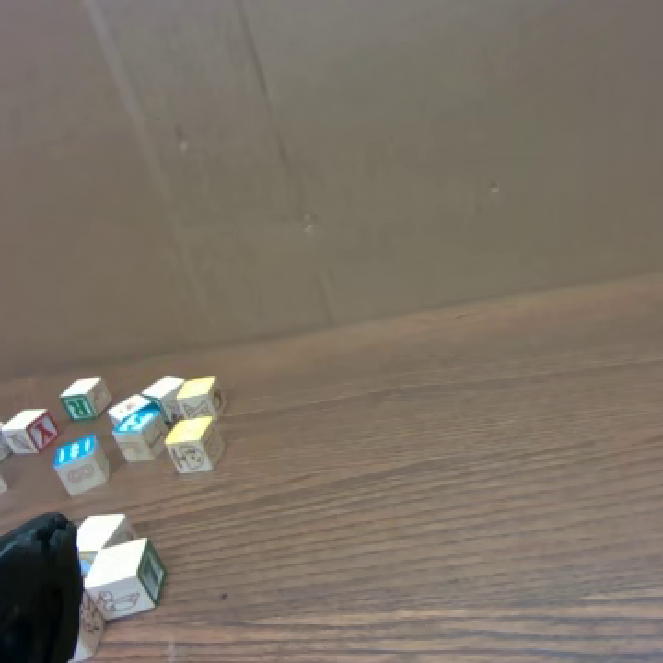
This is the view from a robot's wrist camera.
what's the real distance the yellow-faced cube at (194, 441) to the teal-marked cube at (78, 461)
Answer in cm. Somewhere around 9.9 cm.
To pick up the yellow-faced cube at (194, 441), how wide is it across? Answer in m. Best guess: 0.037 m.
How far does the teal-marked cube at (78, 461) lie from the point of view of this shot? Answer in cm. 46.5 cm, roughly.
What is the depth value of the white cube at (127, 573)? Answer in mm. Approximately 335 mm.
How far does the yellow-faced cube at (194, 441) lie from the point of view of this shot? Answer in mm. Estimated at 451 mm.
